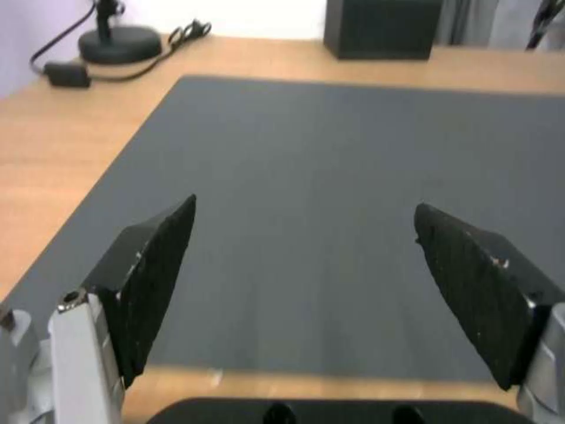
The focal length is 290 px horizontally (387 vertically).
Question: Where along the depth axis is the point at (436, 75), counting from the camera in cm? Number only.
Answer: 52.8

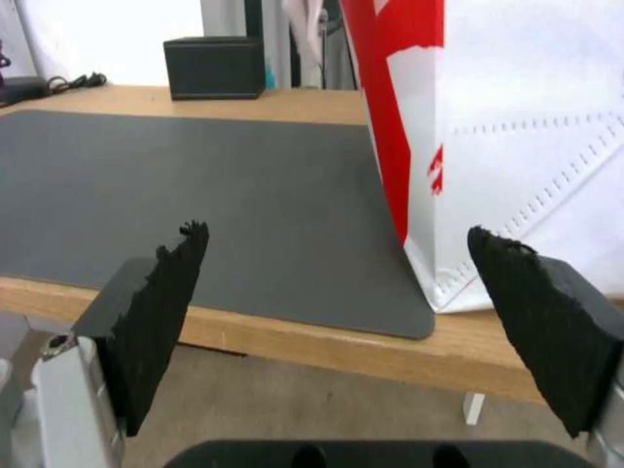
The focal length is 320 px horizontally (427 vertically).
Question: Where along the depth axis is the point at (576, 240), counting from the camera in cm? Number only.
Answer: 21.7

